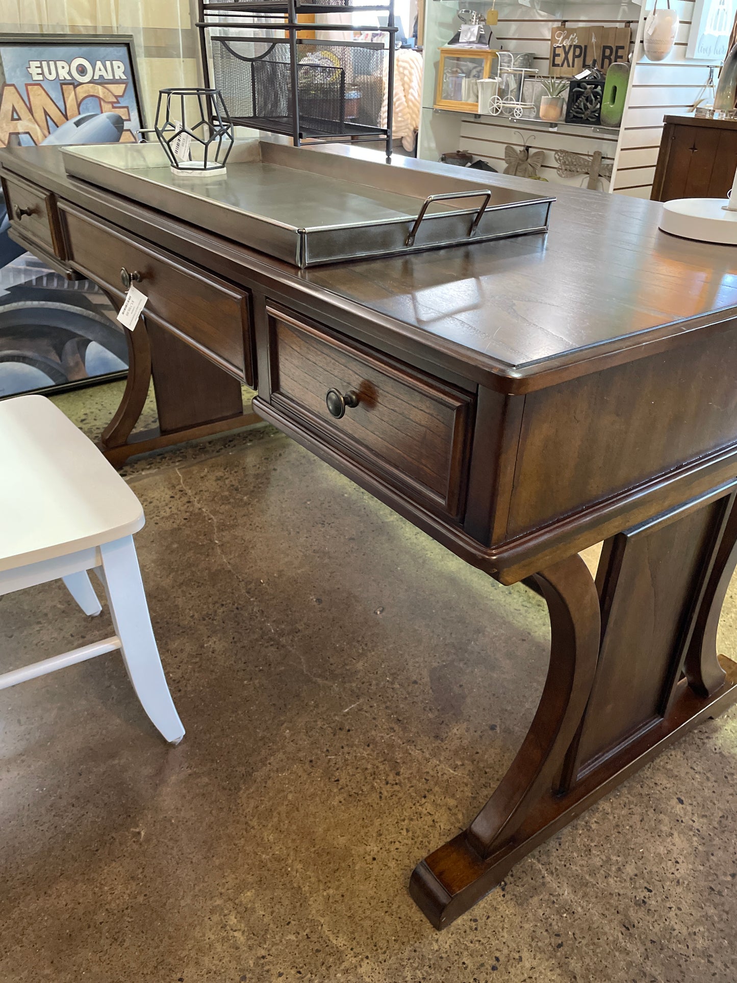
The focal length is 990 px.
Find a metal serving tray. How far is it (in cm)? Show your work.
Location: (318, 199)
Opposite edges: (66, 167), (545, 222)
Size in pixels = sqrt((545 - 66)^2 + (222 - 167)^2) = 482 px
Actual size ≈ 71.1 cm
Depth = focal length * actual size / size in pixels = 990 * 71.1 / 482 = 146.0 cm
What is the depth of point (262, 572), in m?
1.978
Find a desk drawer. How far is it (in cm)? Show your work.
Location: (382, 412)
Opposite edges: (268, 323), (465, 475)
Size in pixels = sqrt((465 - 268)^2 + (475 - 323)^2) = 249 px
Actual size ≈ 28.6 cm
Depth = focal length * actual size / size in pixels = 990 * 28.6 / 249 = 113.7 cm
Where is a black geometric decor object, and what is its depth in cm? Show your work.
Location: (194, 130)
Opposite edges: (177, 89), (212, 173)
Size in pixels = sqrt((212 - 177)^2 + (173 - 89)^2) = 91 px
Actual size ≈ 17.0 cm
Depth = focal length * actual size / size in pixels = 990 * 17.0 / 91 = 184.9 cm
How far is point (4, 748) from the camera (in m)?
1.598
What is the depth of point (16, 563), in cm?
130.5
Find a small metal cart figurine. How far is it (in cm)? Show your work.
Location: (504, 87)
Opposite edges: (497, 115), (513, 54)
Size in pixels = sqrt((513 - 497)^2 + (115 - 54)^2) = 63 px
Actual size ≈ 19.8 cm
Depth = focal length * actual size / size in pixels = 990 * 19.8 / 63 = 311.1 cm
